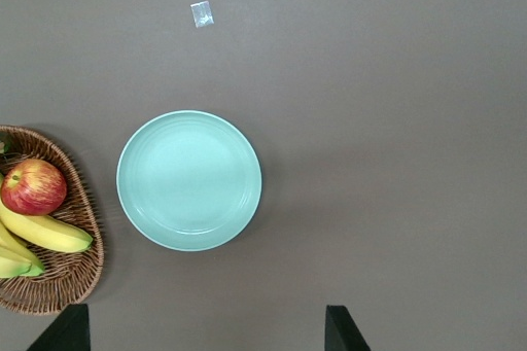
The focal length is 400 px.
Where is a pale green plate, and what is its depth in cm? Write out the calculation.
Pixel: (187, 174)
Edge pixels: (116, 180), (260, 180)
Apparent size = 260 - 116 = 144 px
Physical size: about 19.7 cm
Depth = focal length * physical size / apparent size = 400 * 19.7 / 144 = 54.7 cm
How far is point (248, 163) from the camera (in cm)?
55.0
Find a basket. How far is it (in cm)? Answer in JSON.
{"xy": [71, 276], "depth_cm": 58.7}
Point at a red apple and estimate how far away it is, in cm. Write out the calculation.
Pixel: (32, 189)
Edge pixels: (33, 159), (33, 214)
Apparent size = 214 - 159 = 55 px
Physical size: about 7.1 cm
Depth = focal length * physical size / apparent size = 400 * 7.1 / 55 = 51.6 cm
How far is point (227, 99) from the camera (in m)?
0.547
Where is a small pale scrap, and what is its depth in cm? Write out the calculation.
Pixel: (202, 11)
Edge pixels: (199, 2), (205, 26)
Apparent size = sqrt((205 - 199)^2 + (26 - 2)^2) = 25 px
Physical size: about 3.2 cm
Depth = focal length * physical size / apparent size = 400 * 3.2 / 25 = 51.2 cm
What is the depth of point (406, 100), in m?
0.545
